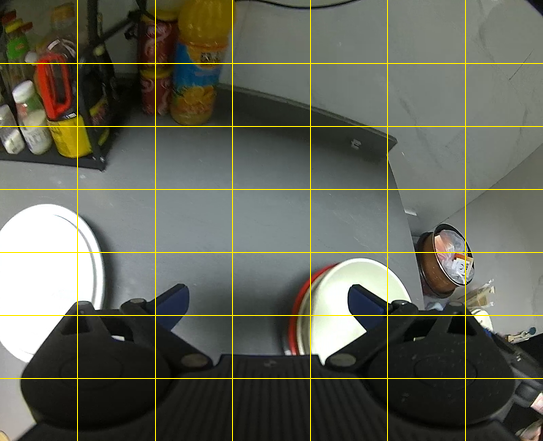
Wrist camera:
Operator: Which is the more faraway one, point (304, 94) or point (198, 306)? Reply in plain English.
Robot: My answer is point (304, 94).
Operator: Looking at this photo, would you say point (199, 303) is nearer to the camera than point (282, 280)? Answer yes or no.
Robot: yes
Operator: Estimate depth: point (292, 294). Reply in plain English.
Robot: About 33 centimetres.
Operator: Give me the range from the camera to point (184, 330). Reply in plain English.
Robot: About 27 centimetres.
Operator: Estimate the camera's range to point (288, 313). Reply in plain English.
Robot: It's 32 centimetres away.
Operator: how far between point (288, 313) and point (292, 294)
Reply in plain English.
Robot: Looks like 3 centimetres.
